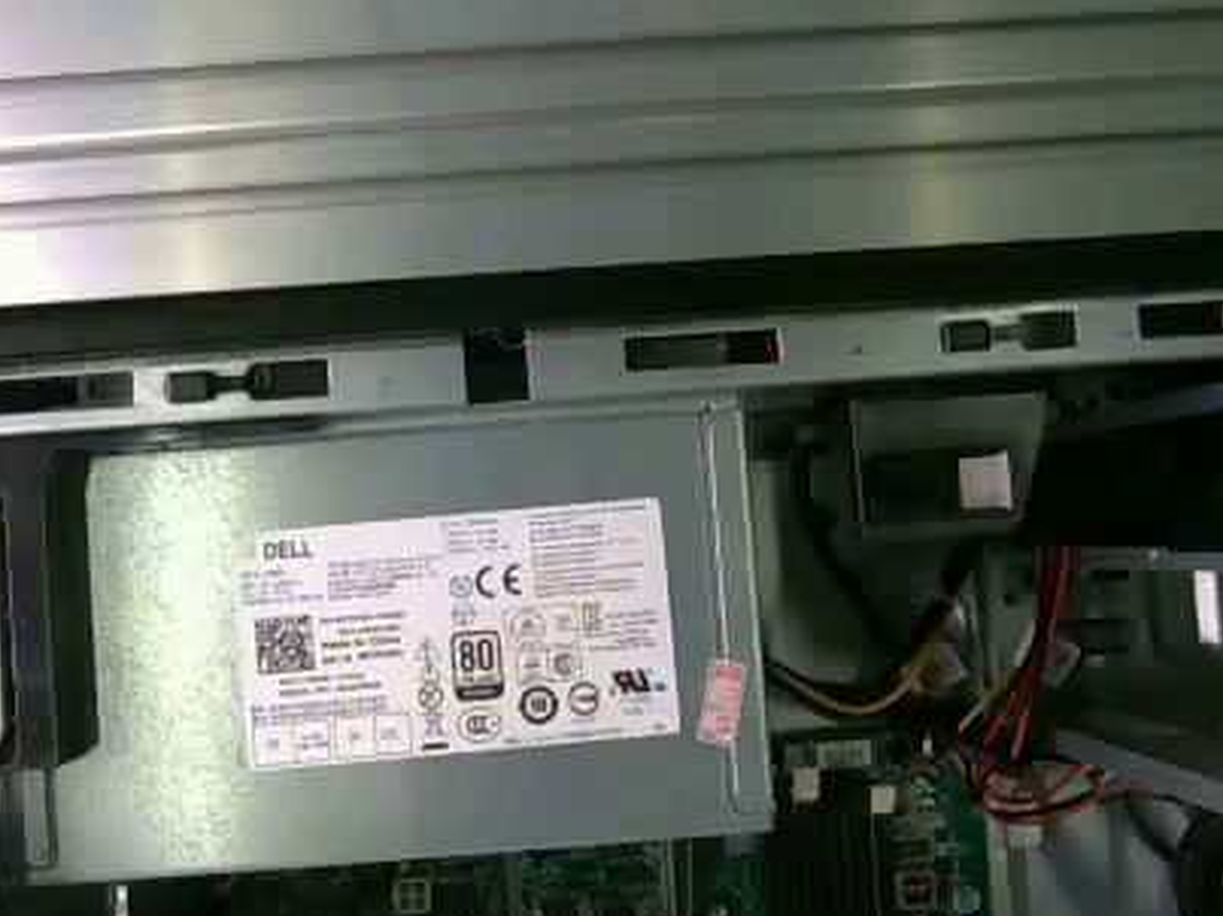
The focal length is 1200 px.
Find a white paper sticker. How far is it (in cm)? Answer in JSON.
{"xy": [465, 632], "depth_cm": 21.5}
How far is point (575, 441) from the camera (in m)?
0.216
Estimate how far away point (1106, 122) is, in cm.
38.6
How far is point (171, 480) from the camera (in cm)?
21.4
